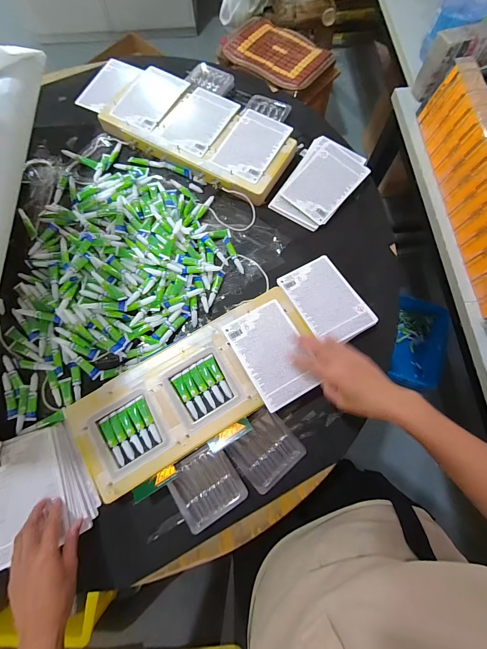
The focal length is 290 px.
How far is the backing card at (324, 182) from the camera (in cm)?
63.5
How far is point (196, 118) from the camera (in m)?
0.657
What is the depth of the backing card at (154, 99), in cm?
68.5
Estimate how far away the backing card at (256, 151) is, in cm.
64.0
